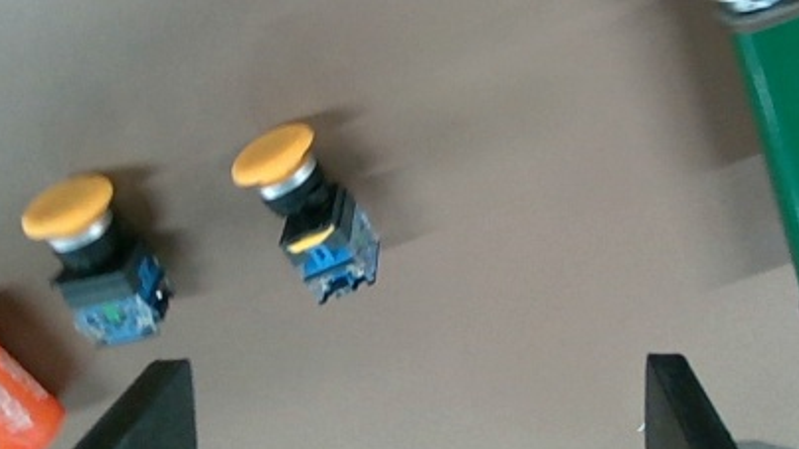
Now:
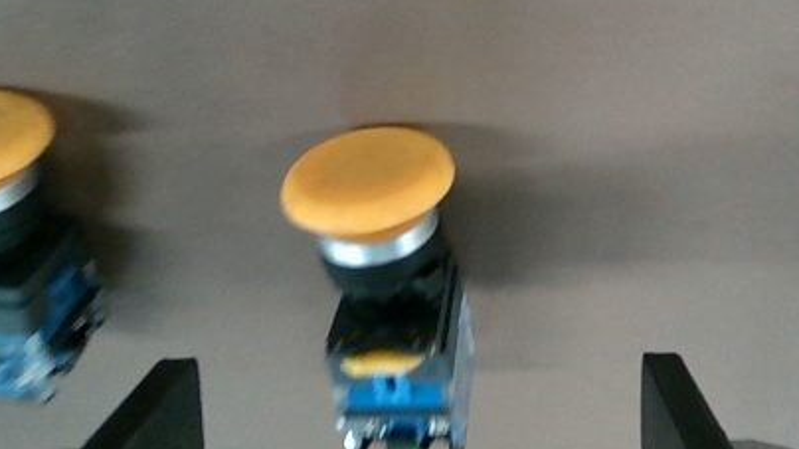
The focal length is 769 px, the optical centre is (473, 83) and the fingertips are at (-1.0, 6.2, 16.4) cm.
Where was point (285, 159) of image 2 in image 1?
[234, 161]
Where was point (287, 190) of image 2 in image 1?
[234, 171]
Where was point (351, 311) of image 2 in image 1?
[287, 223]
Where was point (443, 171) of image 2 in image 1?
[306, 135]
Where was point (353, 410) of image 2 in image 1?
[308, 276]
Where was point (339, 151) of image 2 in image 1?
[256, 145]
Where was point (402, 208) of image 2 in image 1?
[289, 159]
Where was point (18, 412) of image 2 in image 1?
[146, 345]
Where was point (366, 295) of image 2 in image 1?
[290, 212]
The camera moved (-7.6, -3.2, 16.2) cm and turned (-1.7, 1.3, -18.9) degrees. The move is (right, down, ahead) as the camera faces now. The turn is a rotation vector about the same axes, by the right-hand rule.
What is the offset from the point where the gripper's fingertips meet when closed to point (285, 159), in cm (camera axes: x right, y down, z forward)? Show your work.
Same point in image 1: (234, 161)
Lens distortion: small
Without the rotation = (234, 161) rotated by (1.7, -1.3, 18.9) degrees = (207, 54)
Shift in y = 54 − 159 = -105 px
Pixels from centre = 54 − 83 = -29 px
Depth = (focal length × move down − pixels from centre × move ahead) / shift = (769 × (-3.2) − (-29) × 16.2) / (-105) = (-2460.8 − (-469.8)) / (-105) = -1991 / (-105) = 19.0 cm
Right of the camera = (x − centre x) × depth / focal length = (285 − 473) × 19.0 / 769 = -4.6 cm
Down from the camera = (y − centre y) × depth / focal length = (159 − 83) × 19.0 / 769 = 1.9 cm
Offset = (right, down, depth) − fingertips = (-4.6, 1.9, 19.0) − (-1.0, 6.2, 16.4) = (-3.6, -4.3, 2.6) cm
Would closing now pinch that exact spot? no
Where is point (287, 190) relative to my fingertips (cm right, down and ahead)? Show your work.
Same point in image 1: (234, 171)
Lens distortion: small
Without the rotation = (234, 171) rotated by (1.7, -1.3, 18.9) degrees = (203, 64)
Shift in y = 64 − 190 = -126 px
Pixels from centre = 64 − 83 = -19 px
Depth = (focal length × move down − pixels from centre × move ahead) / shift = (769 × (-3.2) − (-19) × 16.2) / (-126) = (-2460.8 − (-307.8)) / (-126) = -2153 / (-126) = 17.1 cm
Right of the camera = (x − centre x) × depth / focal length = (287 − 473) × 17.1 / 769 = -4.1 cm
Down from the camera = (y − centre y) × depth / focal length = (190 − 83) × 17.1 / 769 = 2.4 cm
Offset = (right, down, depth) − fingertips = (-4.1, 2.4, 17.1) − (-1.0, 6.2, 16.4) = (-3.1, -3.8, 0.7) cm
Would closing now pinch that exact spot? no
